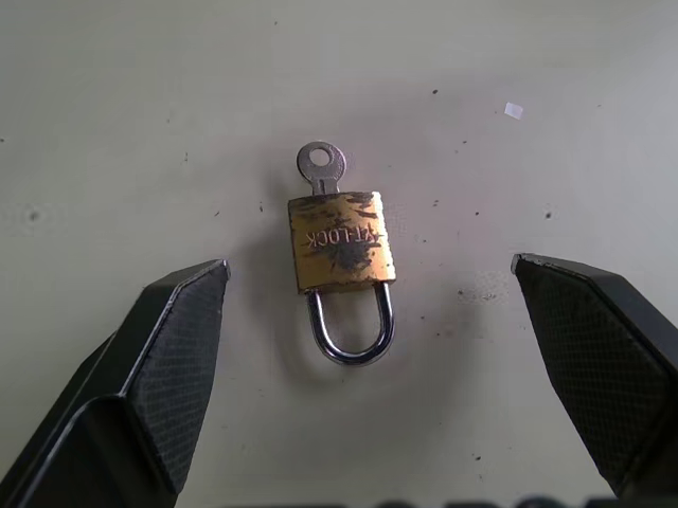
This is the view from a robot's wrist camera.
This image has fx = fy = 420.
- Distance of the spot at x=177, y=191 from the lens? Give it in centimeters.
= 11.2
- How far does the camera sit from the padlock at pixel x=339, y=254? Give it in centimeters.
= 10.1
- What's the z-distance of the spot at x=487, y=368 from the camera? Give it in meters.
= 0.106
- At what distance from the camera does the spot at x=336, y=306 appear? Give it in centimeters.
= 10.9
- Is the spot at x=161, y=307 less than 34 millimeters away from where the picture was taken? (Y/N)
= N
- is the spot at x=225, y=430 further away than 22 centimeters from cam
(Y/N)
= N
